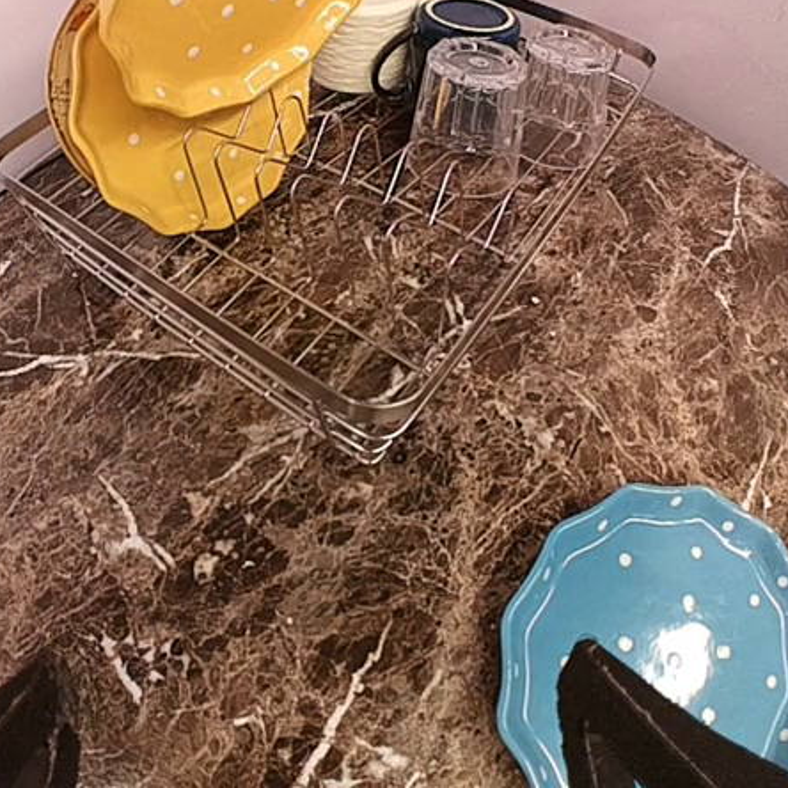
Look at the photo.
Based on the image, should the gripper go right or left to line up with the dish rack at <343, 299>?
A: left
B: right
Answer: B
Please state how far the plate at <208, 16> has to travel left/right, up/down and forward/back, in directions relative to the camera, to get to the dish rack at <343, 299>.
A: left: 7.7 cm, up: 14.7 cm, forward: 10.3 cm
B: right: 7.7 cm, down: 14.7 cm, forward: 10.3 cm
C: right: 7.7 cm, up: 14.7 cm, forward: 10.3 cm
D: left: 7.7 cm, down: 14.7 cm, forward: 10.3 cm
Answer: B
